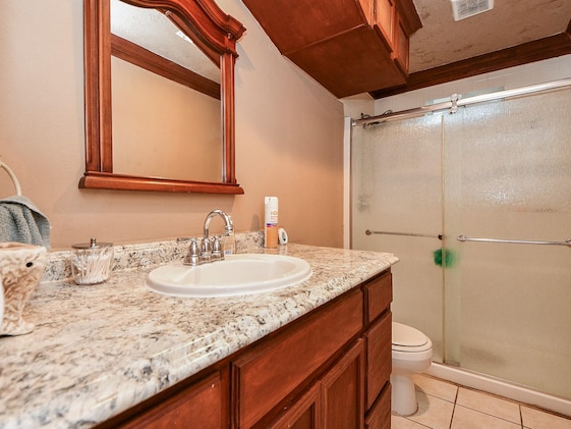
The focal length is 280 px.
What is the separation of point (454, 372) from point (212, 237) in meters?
1.79

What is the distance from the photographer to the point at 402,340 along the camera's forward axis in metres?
1.48

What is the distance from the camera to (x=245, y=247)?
1215 millimetres

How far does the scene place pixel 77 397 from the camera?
0.26 meters

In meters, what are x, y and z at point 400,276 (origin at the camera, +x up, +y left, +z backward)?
(-0.45, -0.82, -2.09)

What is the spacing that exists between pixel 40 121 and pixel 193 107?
1.61 feet

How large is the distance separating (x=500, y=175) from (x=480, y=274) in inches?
23.9

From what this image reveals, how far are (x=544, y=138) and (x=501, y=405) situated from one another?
1.48 m

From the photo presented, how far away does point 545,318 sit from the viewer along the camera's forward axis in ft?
5.50

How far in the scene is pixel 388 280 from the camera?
1.10 metres

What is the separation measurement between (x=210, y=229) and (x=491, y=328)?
5.91ft

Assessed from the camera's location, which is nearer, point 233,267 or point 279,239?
point 233,267

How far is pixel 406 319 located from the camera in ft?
6.77

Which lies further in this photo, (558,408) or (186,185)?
(558,408)

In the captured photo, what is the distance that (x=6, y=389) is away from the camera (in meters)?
0.26

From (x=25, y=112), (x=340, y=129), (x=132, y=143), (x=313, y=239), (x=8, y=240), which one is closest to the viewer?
(x=8, y=240)

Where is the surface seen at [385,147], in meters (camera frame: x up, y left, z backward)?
(0.49, -0.72, -2.13)

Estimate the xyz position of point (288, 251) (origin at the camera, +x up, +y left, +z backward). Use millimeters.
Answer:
(-153, -9, -1189)

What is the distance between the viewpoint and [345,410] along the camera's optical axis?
2.63 feet

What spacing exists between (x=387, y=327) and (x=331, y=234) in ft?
3.19

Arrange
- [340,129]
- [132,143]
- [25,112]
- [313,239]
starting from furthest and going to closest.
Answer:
[340,129] > [313,239] > [132,143] > [25,112]

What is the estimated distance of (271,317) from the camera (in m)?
0.50
